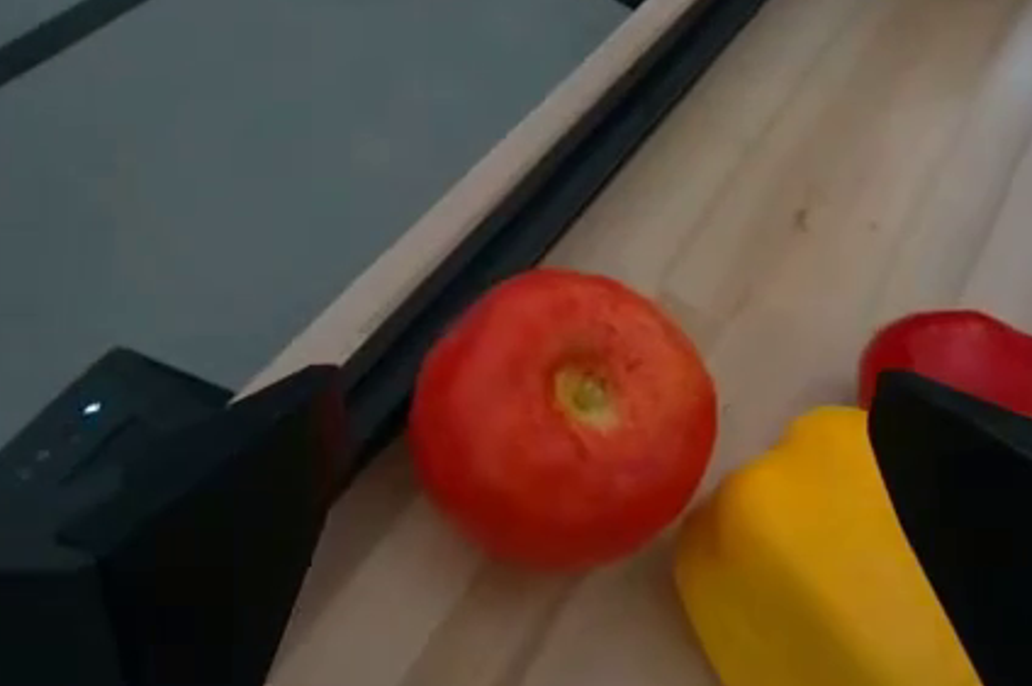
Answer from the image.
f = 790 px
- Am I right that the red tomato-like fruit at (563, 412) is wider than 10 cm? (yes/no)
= No
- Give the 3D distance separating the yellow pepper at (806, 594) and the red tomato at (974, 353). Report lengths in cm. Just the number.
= 9.1
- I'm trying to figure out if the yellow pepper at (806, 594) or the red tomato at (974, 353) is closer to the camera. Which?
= yellow pepper
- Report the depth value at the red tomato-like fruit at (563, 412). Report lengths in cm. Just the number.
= 16.6
